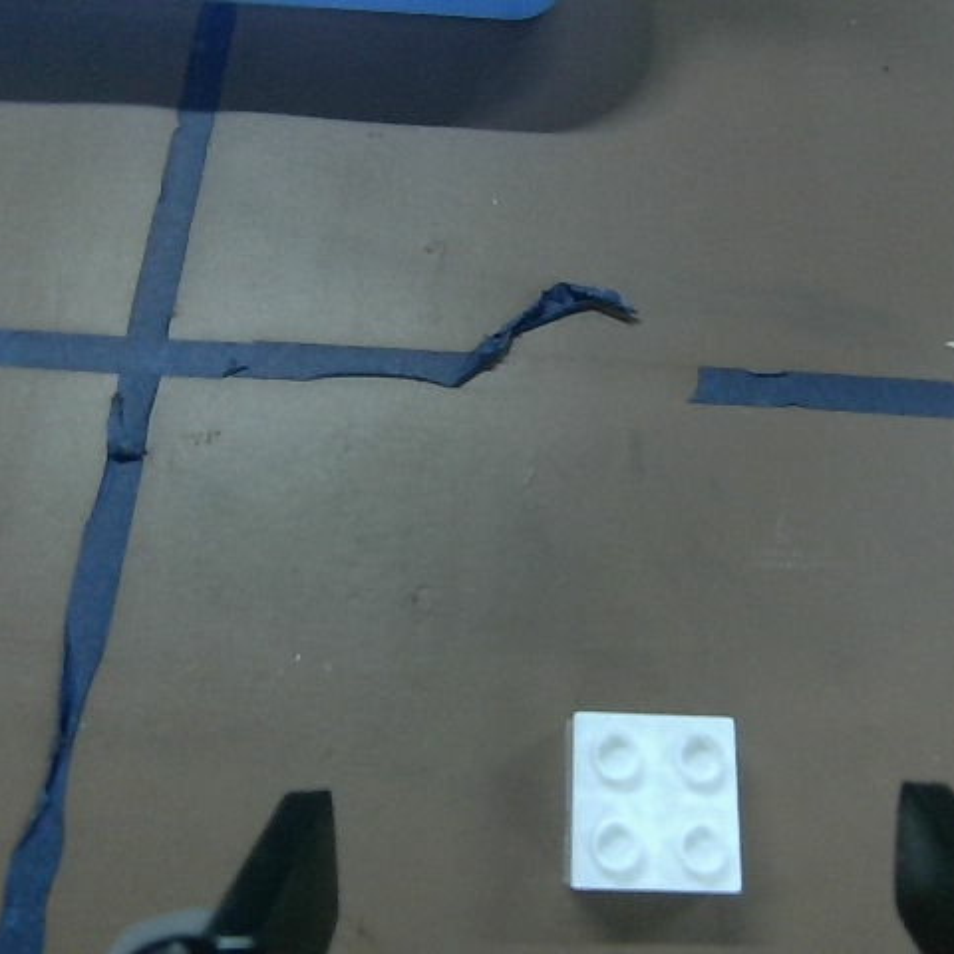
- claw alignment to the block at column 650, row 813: Right: 0.9 centimeters and down: 0.7 centimeters
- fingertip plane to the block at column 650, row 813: 1.3 centimeters
